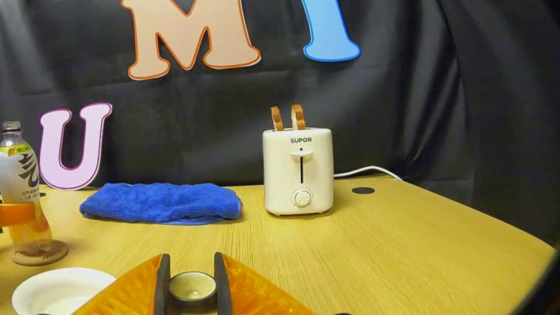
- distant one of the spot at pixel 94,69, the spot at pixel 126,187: The spot at pixel 94,69
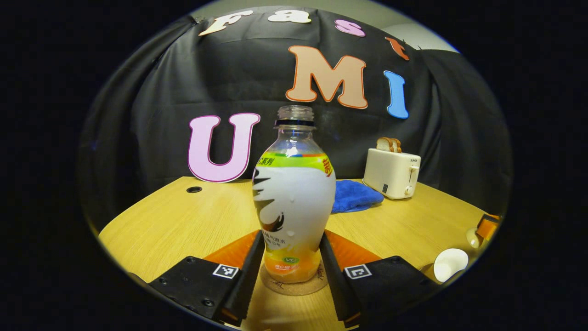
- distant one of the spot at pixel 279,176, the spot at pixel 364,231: The spot at pixel 364,231
